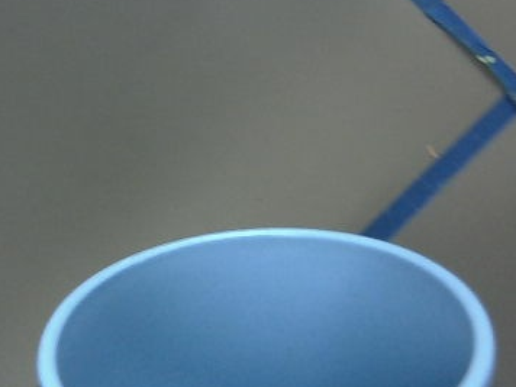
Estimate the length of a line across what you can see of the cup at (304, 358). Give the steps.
True span ≈ 9.7 cm
Opposite edges: (38, 358), (493, 358)
Span in pixels = 493 − 38 = 455 px
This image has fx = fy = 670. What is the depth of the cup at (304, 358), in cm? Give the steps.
Depth = focal length × true span ÷ span in pixels = 670 × 9.7 ÷ 455 = 14.3 cm
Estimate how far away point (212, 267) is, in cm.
16.0
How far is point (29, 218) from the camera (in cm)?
26.3
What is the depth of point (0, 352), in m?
0.26
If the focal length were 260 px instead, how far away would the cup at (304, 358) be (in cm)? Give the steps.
Depth = focal length × true span ÷ span in pixels = 260 × 9.7 ÷ 455 = 5.5 cm
